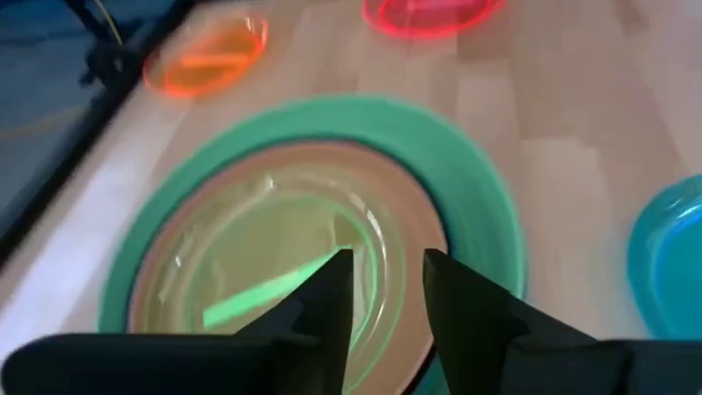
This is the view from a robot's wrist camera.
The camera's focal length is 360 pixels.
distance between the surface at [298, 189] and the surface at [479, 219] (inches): 4.7
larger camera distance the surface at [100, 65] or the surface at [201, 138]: surface at [100, 65]
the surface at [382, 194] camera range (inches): 8.6
